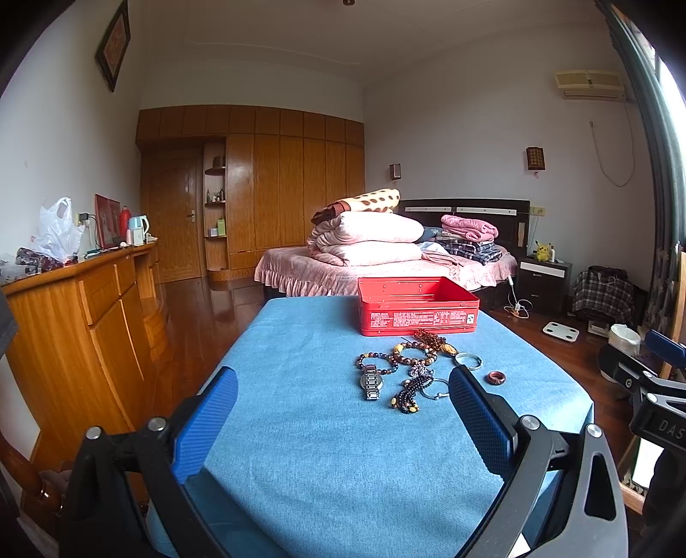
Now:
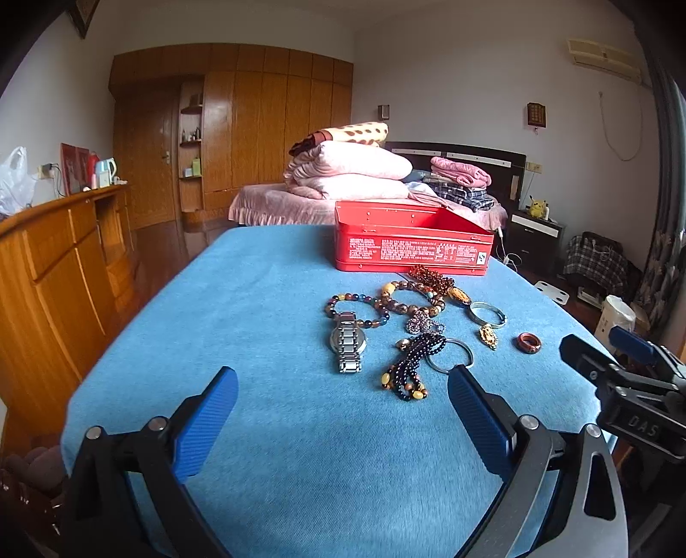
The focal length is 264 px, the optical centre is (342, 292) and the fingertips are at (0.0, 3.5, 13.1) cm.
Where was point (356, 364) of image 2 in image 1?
[376, 394]
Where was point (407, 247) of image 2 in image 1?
[413, 316]
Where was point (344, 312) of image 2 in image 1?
[368, 365]
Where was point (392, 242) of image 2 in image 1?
[401, 313]
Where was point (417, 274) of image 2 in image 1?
[420, 336]
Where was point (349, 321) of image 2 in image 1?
[372, 370]
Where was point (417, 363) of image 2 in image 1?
[414, 393]
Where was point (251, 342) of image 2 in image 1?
[309, 384]
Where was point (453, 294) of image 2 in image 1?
[444, 349]
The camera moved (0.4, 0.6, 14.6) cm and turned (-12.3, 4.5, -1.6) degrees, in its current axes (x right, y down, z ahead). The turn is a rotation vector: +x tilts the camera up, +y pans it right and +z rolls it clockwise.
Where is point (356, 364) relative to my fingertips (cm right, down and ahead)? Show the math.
Same point in image 1: (376, 394)
Lens distortion: too large to triangulate
Depth by eye ~ 19.9 cm
Right of the camera ~ 1.0 cm
Down from the camera ~ 5.6 cm
Offset = (right, down, depth) - fingertips = (1.0, 5.6, 19.9) - (0.0, 3.5, 13.1) = (1.0, 2.1, 6.8) cm
Between the fingers? no
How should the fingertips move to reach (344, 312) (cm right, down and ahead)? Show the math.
Same point in image 1: (368, 365)
Lens distortion: small
With the camera's turn undone = (368, 365) rotated by (12.3, -4.5, 1.6) degrees = (345, 307)
Shift in y = 307 - 312 = -5 px, too small to triangulate
Depth by eye ~ 24.8 cm
Right of the camera = (x - centre x) * depth / focal length = (344 - 342) * 24.8 / 264 = 0.2 cm
Down from the camera = (y - centre y) * depth / focal length = (312 - 292) * 24.8 / 264 = 1.9 cm
Offset = (right, down, depth) - fingertips = (0.2, 1.9, 24.8) - (0.0, 3.5, 13.1) = (0.2, -1.6, 11.7) cm
Between the fingers? no
